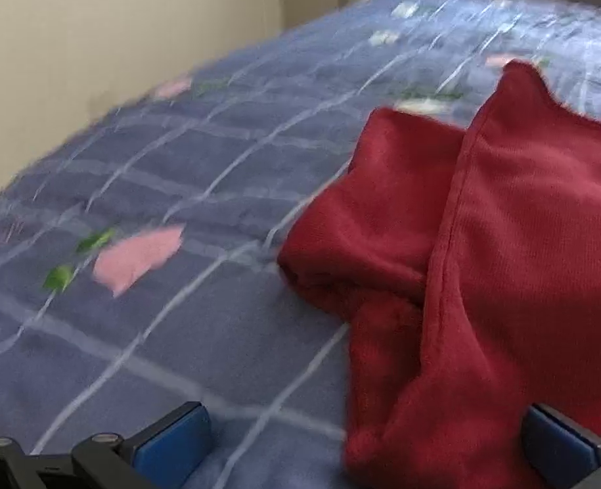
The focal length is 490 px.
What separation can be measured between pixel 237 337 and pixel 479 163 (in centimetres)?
13.3

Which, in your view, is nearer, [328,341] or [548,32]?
[328,341]

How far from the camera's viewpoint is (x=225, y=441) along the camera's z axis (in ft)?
0.456

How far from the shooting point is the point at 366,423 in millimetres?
137

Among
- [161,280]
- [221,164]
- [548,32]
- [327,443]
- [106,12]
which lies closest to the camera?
[327,443]

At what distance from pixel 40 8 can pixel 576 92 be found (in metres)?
1.118

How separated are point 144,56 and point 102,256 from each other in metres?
1.240

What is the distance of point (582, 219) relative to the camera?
7.06 inches

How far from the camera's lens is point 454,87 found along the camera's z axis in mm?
386

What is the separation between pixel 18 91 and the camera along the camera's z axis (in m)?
0.964

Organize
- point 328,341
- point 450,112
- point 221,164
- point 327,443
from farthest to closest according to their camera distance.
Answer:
point 450,112 → point 221,164 → point 328,341 → point 327,443

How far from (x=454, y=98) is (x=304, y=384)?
292mm

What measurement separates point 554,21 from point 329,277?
80.3 centimetres

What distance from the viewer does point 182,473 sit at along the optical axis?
0.119 meters

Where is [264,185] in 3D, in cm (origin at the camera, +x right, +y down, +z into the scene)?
(-2.0, -3.3, 27.0)

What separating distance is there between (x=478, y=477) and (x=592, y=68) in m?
0.535

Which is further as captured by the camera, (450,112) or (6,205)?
(450,112)

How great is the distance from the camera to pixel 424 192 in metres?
0.218

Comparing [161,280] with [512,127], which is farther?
[512,127]

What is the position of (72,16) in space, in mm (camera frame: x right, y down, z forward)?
(-583, -574, 1034)

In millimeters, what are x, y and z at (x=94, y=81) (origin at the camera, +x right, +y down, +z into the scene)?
(-549, -433, 1162)

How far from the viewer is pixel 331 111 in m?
0.351

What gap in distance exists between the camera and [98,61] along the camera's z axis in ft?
3.771
